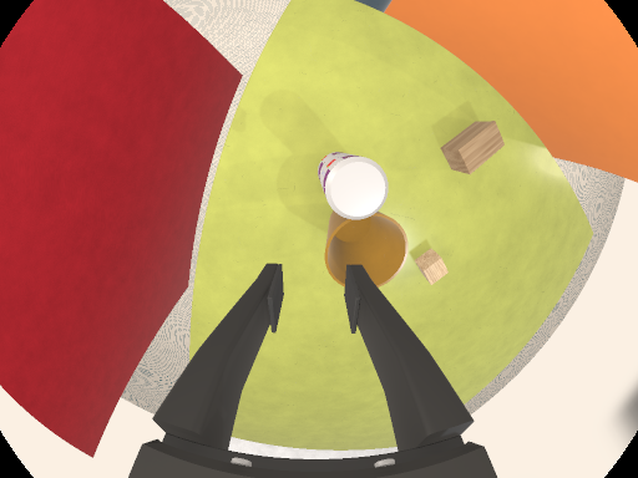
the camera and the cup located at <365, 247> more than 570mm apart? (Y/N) N
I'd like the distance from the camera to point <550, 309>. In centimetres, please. approximately 48.6cm
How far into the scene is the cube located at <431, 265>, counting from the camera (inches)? approximately 12.9in
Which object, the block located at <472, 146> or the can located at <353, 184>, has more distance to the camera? the block
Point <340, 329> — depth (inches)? approximately 16.3in
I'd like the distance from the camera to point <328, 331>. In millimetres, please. approximately 415mm
